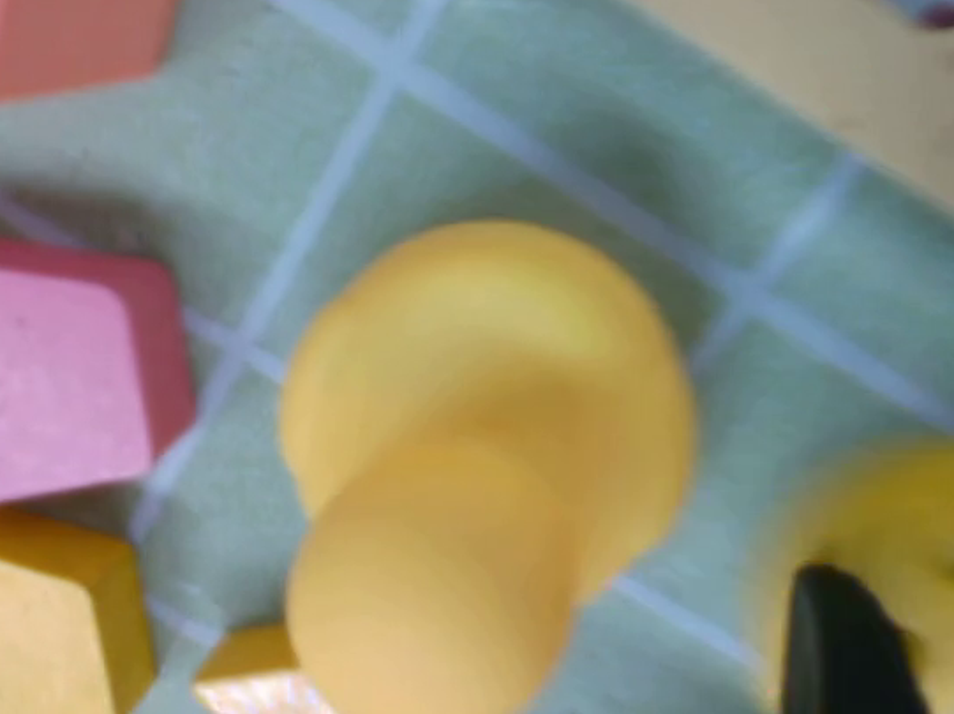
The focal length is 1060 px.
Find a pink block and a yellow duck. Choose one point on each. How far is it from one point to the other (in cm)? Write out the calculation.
Pink block: pixel (85, 385), depth ≈ 12.6 cm
Yellow duck: pixel (489, 415), depth ≈ 11.2 cm
Gap in the image plane ≈ 4.8 cm
Depth gap = 12.6 - 11.2 = 1.4 cm
Distance = sqrt(gap in the image plane^2 + depth gap^2) = sqrt(4.8^2 + 1.4^2) = 5.0 cm
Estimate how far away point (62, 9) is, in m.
0.102
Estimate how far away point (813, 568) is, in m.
0.111
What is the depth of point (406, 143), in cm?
12.5
